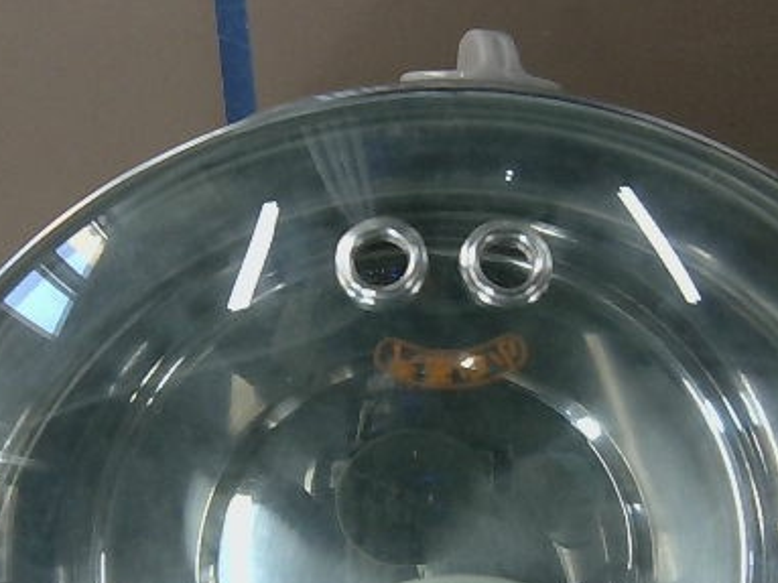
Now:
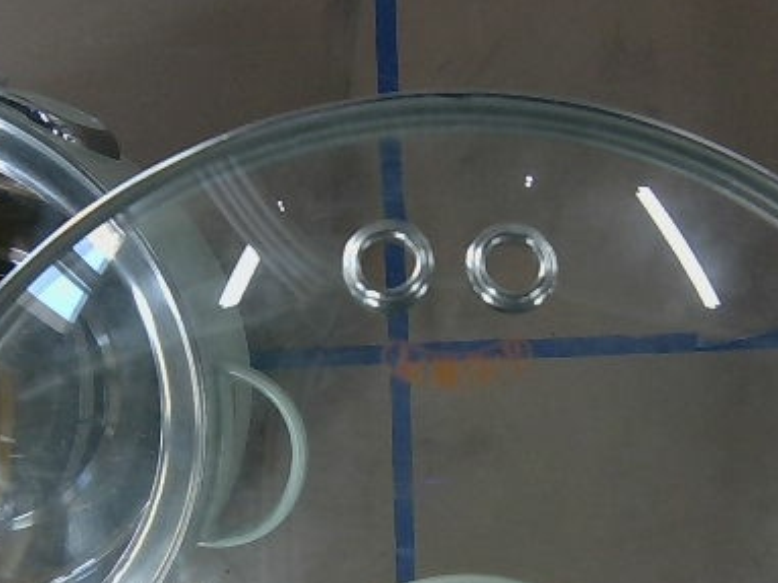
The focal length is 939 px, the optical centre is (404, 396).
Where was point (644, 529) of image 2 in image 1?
out of view
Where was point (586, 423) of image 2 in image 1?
out of view
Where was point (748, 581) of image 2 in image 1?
out of view
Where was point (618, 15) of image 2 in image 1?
out of view
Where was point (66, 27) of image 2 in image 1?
[513, 18]
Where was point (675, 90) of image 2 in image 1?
out of view
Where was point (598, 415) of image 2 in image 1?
out of view
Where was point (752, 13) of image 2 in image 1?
out of view
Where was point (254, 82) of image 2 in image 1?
out of view
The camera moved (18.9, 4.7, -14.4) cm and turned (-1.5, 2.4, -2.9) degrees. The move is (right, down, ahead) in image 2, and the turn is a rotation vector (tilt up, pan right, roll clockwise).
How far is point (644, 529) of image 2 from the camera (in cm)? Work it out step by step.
Match in image 1: out of view, so can't triangulate
Depth ≈ 48.6 cm
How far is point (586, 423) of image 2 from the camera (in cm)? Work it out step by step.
Match in image 1: out of view, so can't triangulate
Depth ≈ 47.6 cm
